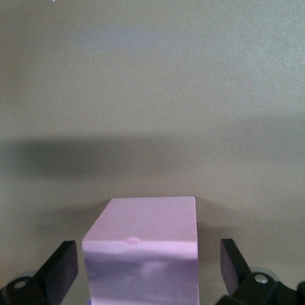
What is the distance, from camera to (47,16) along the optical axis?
16.5 cm

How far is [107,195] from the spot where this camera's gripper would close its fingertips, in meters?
0.048

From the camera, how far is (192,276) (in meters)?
0.118

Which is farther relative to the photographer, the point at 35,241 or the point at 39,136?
the point at 35,241

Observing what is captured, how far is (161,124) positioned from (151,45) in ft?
0.168

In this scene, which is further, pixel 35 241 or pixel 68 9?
pixel 35 241

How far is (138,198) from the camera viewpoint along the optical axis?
0.181 m

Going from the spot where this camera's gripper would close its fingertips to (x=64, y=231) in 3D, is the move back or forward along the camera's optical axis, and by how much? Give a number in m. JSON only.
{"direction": "forward", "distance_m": 0.034}

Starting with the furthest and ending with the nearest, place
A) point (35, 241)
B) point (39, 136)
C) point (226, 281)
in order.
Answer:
point (35, 241) → point (39, 136) → point (226, 281)

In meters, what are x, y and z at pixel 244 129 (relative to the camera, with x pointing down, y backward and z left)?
(-0.015, -0.160, -0.061)

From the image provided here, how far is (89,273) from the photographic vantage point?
0.413 feet

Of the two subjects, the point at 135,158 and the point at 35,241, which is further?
the point at 35,241

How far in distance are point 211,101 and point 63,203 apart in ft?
0.441

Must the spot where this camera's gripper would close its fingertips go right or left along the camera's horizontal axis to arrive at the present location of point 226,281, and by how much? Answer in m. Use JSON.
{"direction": "right", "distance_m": 0.042}

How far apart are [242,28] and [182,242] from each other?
13.0cm

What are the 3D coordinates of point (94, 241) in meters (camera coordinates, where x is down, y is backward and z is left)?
(0.044, -0.123, 0.029)

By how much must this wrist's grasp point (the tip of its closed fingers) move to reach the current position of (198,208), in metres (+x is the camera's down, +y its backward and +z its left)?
(-0.020, -0.012, -0.035)

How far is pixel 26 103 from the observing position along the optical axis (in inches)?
7.10

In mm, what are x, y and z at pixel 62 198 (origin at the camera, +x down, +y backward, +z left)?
(36, -192, 69)

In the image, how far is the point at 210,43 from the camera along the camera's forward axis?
15.2 cm

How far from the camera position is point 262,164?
163 millimetres

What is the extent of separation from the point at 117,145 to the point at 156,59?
2.54 inches

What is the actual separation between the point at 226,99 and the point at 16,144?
0.155 meters

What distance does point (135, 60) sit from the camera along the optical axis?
0.162 metres

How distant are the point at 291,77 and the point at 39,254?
23.0 centimetres

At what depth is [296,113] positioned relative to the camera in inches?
6.01

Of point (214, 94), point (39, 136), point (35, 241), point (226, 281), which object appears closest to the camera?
point (226, 281)
